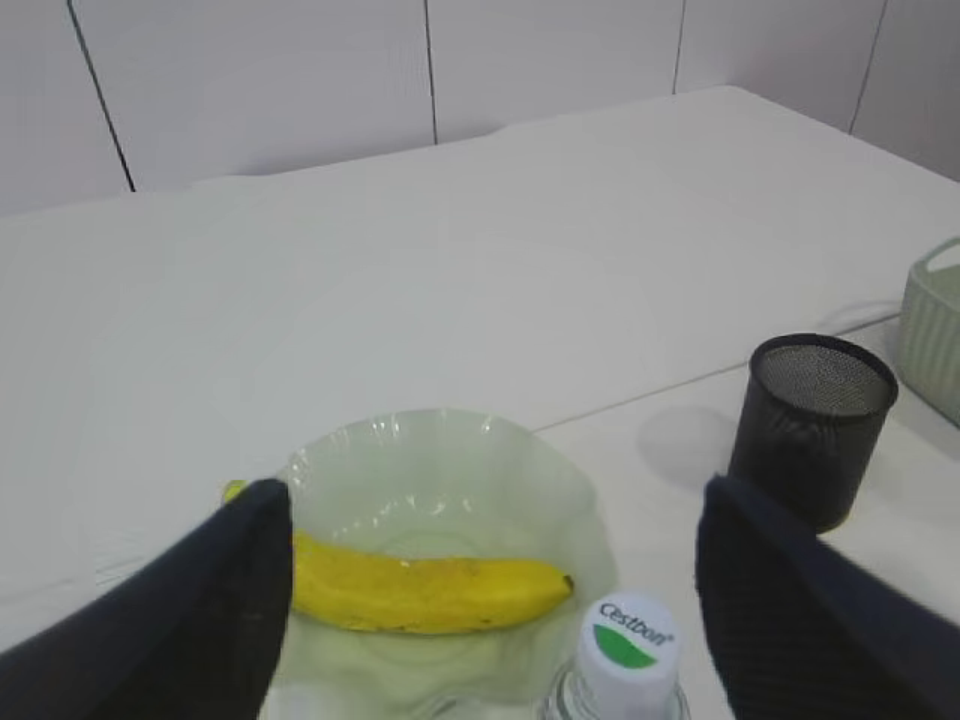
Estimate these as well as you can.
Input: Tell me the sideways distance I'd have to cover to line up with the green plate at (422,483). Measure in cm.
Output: 4.5 cm left
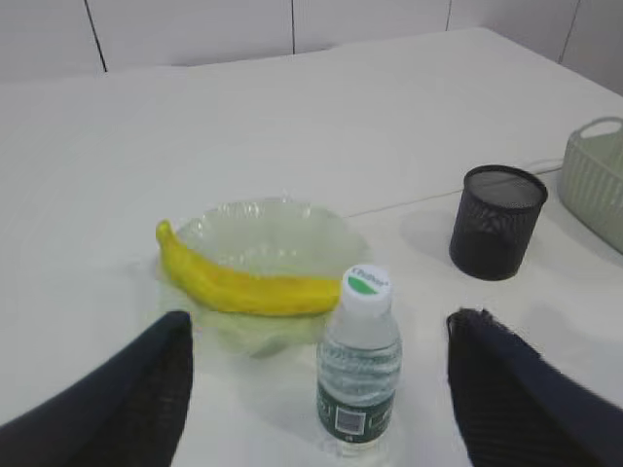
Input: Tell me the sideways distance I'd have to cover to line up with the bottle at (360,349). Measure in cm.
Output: 2.7 cm right
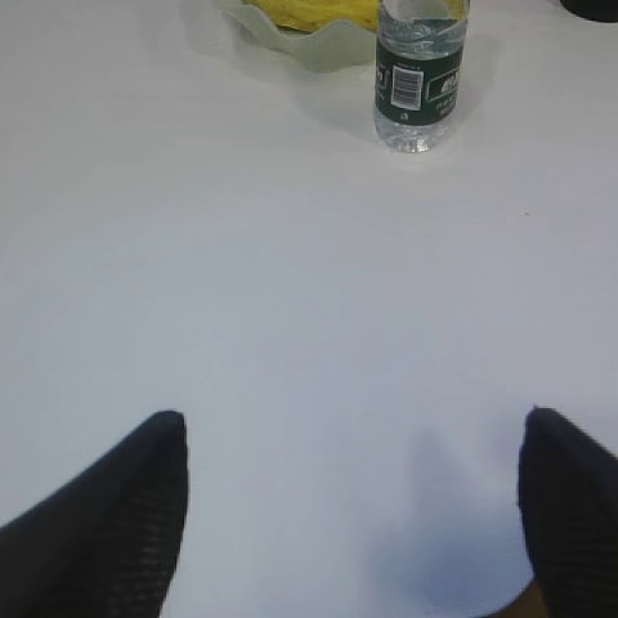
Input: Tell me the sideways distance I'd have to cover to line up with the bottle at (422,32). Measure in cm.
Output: 4.6 cm right
